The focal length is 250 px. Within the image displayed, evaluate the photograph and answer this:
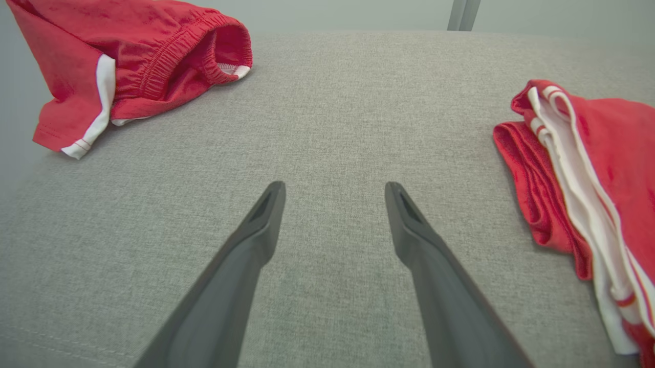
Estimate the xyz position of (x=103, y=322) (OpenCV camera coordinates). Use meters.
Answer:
(-0.130, 0.086, 0.138)

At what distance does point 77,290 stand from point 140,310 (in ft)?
0.159

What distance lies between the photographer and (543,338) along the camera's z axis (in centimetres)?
11.8

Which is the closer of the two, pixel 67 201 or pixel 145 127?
pixel 67 201

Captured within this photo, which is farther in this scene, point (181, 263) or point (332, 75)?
point (332, 75)

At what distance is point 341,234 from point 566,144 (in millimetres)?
147

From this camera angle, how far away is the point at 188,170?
0.633 ft

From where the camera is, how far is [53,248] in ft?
0.526

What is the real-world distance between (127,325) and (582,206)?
0.880ft

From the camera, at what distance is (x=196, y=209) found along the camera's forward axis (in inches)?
6.73

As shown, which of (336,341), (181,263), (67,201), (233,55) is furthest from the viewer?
(233,55)

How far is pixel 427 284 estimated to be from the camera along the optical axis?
2.68 inches

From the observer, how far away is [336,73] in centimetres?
27.5

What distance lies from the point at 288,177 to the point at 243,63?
0.174 m

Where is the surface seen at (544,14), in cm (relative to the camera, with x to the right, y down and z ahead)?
(55.8, -41.6, 60.5)

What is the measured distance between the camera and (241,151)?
20.2cm

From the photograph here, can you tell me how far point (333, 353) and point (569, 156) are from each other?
0.175 metres

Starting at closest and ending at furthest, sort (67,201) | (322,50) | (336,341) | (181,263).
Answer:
(336,341) < (181,263) < (67,201) < (322,50)

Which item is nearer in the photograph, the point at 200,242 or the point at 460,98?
the point at 200,242

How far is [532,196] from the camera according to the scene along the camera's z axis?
150 mm

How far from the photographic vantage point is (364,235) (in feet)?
0.505

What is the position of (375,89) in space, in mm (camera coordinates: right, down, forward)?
(49, -87, 247)

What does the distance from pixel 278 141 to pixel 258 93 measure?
3.25 inches
